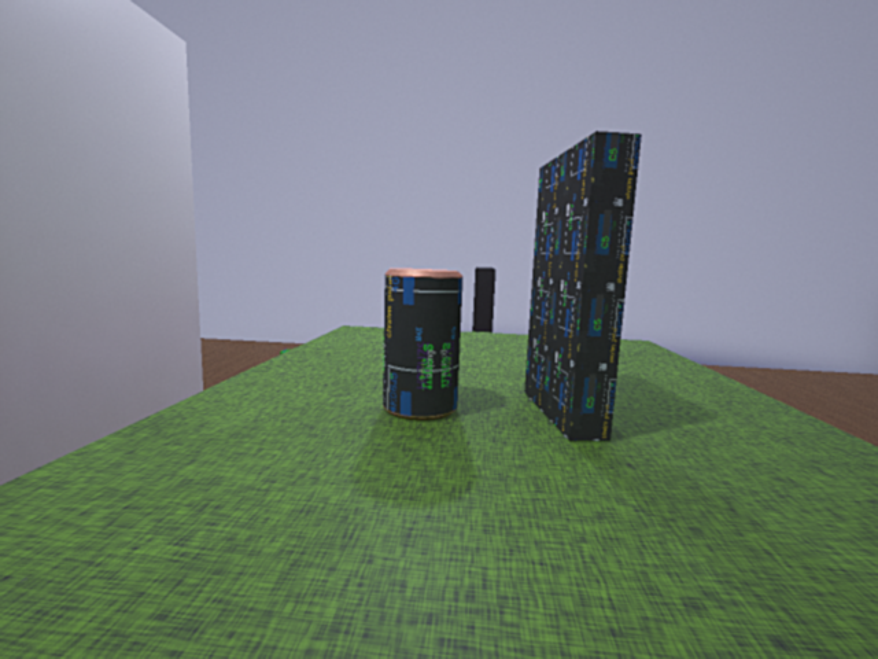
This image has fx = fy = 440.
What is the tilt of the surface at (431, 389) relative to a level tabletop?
90 degrees
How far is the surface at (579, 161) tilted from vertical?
0 degrees
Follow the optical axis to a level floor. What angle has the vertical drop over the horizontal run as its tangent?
9 degrees
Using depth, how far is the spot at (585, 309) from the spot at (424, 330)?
12 centimetres
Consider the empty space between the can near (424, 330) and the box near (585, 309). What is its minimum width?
7 centimetres
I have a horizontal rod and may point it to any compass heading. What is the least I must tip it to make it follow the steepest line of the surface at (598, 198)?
90 degrees
